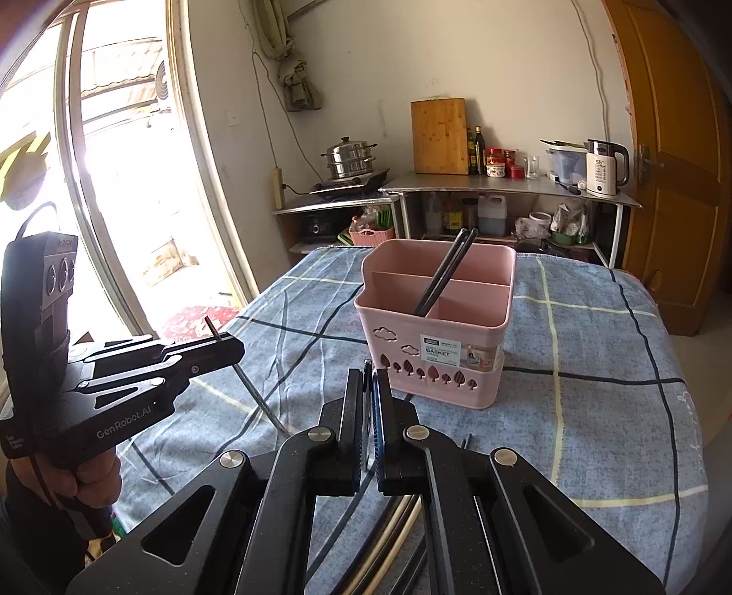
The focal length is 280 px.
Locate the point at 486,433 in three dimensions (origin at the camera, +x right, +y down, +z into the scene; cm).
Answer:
(11.8, 12.1, 23.4)

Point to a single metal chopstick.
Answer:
[256,393]

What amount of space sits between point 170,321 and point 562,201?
294.2 cm

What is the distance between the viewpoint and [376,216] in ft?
4.34

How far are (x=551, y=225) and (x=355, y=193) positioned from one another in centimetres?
101.9

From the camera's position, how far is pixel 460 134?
1194mm

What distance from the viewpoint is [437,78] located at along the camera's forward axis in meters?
1.10

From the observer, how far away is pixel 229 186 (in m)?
1.19

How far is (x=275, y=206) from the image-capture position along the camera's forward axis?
1.45 meters

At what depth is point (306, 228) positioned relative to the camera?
158.9 centimetres

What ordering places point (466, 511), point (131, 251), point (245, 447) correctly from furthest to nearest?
point (131, 251), point (245, 447), point (466, 511)

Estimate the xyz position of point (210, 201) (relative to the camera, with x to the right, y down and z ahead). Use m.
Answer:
(-0.767, -0.529, 1.188)

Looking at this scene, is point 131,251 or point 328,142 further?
point 131,251

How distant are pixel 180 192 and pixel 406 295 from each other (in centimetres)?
322.5

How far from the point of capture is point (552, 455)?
189mm

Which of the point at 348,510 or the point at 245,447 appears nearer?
the point at 348,510

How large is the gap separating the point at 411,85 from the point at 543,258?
134.2 cm

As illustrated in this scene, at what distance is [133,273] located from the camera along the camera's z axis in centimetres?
262.3
